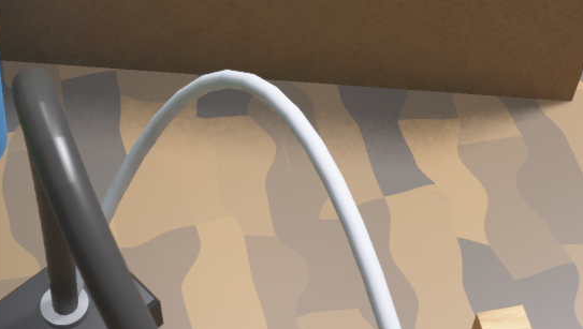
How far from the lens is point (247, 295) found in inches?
21.59

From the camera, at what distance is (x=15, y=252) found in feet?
1.840

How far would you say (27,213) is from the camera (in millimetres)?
576

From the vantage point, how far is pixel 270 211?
22.86 inches

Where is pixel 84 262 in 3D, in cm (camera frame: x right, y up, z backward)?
(-5.6, -2.6, -28.1)

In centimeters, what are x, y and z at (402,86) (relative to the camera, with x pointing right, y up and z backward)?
(6.7, 4.7, -63.5)

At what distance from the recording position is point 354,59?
61.9cm

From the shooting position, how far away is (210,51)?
623 millimetres

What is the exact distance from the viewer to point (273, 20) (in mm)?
599

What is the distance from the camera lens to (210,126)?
0.616 meters

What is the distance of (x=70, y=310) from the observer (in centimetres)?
50.0

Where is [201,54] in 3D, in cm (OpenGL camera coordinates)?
(-5.4, 6.6, -62.6)
